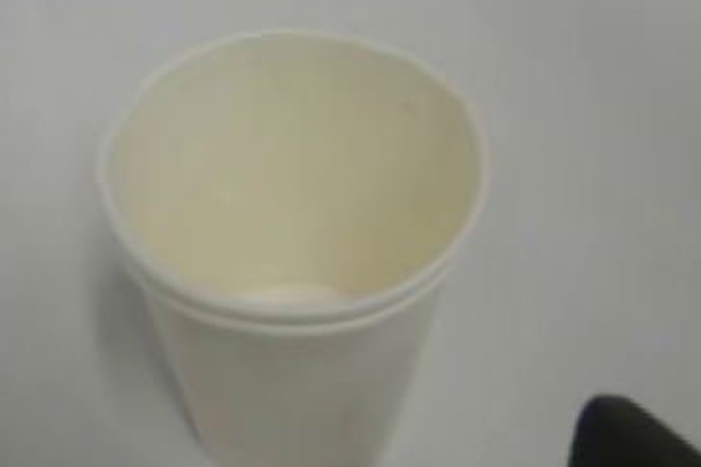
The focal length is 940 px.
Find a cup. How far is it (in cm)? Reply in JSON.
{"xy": [292, 175], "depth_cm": 22.5}
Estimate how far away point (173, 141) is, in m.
0.193
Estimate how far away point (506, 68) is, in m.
0.313
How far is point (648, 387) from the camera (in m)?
0.228
